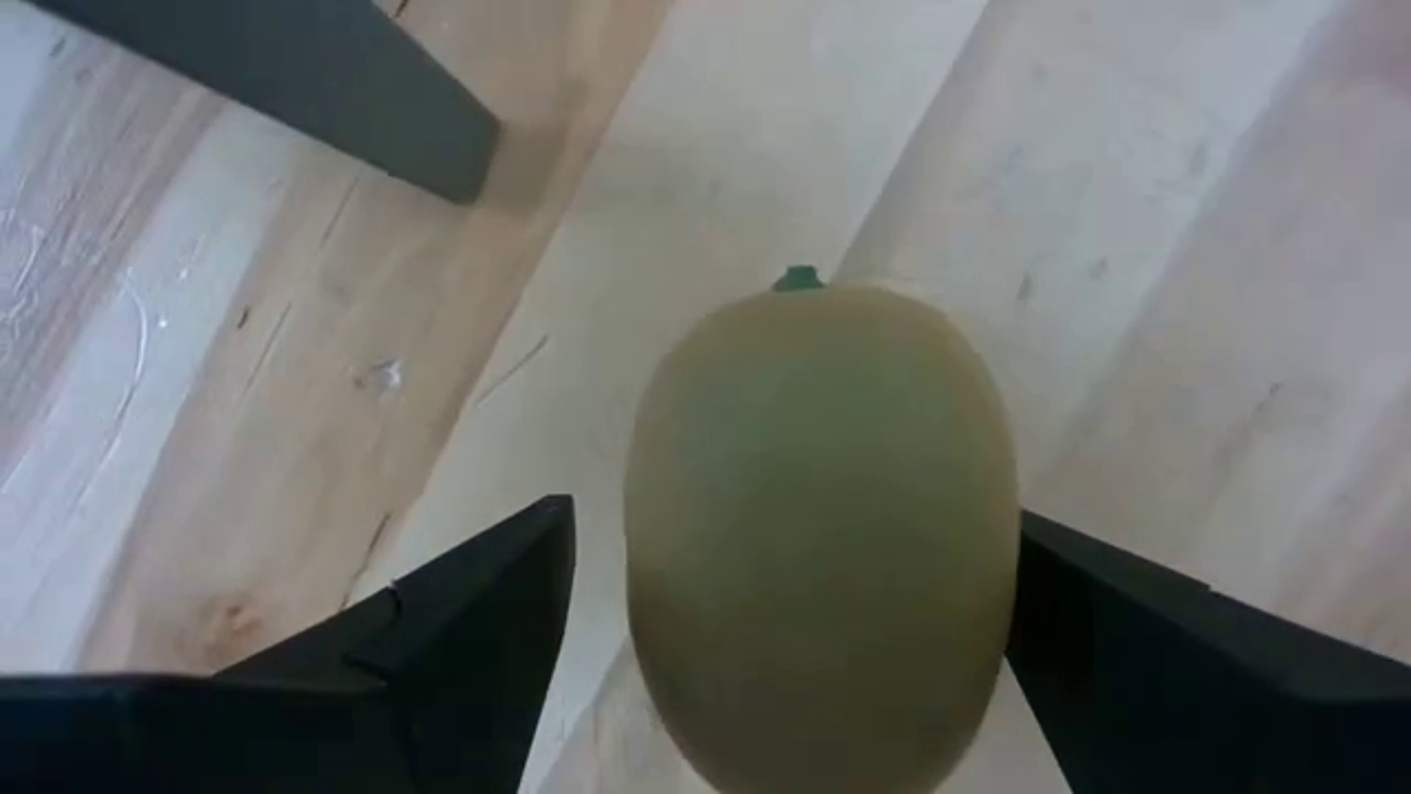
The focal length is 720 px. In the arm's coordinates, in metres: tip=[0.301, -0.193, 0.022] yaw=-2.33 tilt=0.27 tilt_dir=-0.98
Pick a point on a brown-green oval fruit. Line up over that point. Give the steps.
Brown-green oval fruit: pixel (821, 530)
Spot straight below the gripper: (777, 528)
Offset right in the image ≈ 0.002 m
Offset up in the image ≈ 0.007 m
Image right, in the arm's axes = (cos(yaw), sin(yaw)) = (cos(-2.33), sin(-2.33)) = (-0.688, -0.725)
Image up, in the arm's axes = (-sin(yaw), cos(yaw)) = (0.725, -0.688)
Move = offset right × image right + offset up × image up = 0.002 × (-0.688, -0.725) + 0.007 × (0.725, -0.688) = (0.004, -0.006) m
New position = tip + move = (0.301, -0.193) + (0.004, -0.006) = (0.305, -0.199) m
Length of the move = √(0.004² + (-0.006)²) = 0.007 m
Lined up before moving (within 0.02 m)? 0.007 < 0.02, so yes
